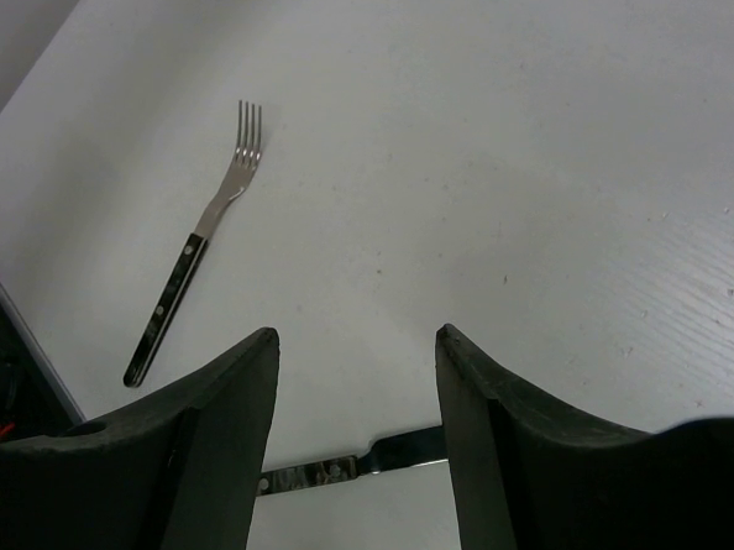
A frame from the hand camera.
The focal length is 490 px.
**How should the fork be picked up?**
Grip it around the middle of its handle and keep clear of the tines.

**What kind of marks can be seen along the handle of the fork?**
Round, light-coloured rivets

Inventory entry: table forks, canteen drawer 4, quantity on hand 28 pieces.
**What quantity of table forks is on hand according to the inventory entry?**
The entry lists 28 pieces on hand.

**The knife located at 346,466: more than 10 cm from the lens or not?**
Yes.

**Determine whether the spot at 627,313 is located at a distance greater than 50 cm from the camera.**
No.

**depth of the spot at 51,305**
Approximately 40.0 cm.

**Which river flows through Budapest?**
The Danube

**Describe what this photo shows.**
A fork and a knife lie apart on a pale, lightly speckled surface. Two dark gripper fingers come in from the bottom of the view, and the knife is partly hidden by them.

